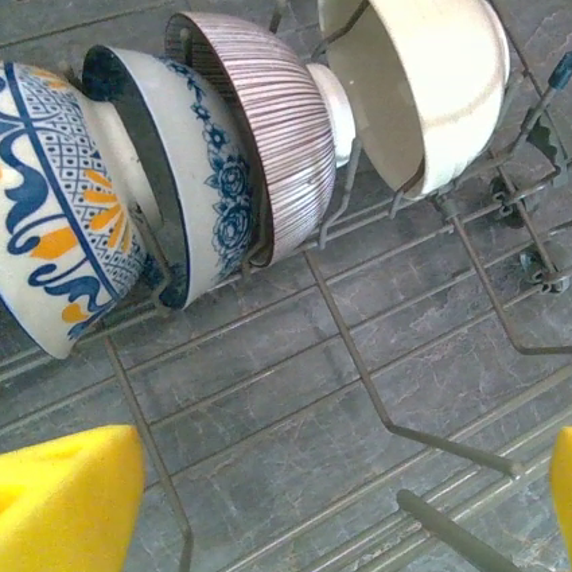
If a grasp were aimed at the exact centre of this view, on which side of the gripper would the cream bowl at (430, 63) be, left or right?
right

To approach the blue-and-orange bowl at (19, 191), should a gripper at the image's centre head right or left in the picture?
left

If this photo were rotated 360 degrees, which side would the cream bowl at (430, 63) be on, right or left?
right

